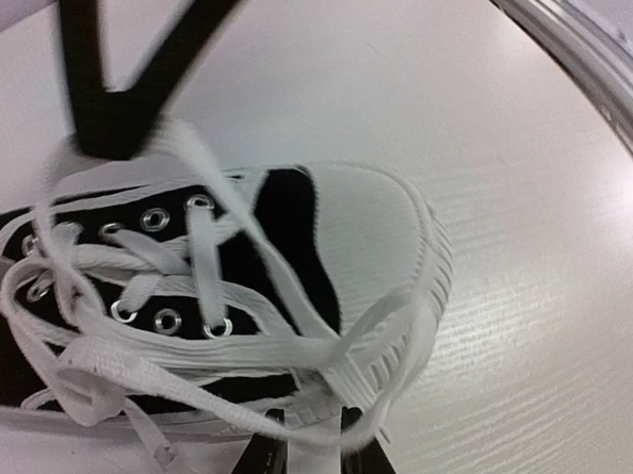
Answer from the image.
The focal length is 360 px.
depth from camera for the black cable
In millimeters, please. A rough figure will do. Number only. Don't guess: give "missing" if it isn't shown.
missing
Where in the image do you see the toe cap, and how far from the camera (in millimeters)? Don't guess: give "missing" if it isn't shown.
(x=374, y=239), 116mm
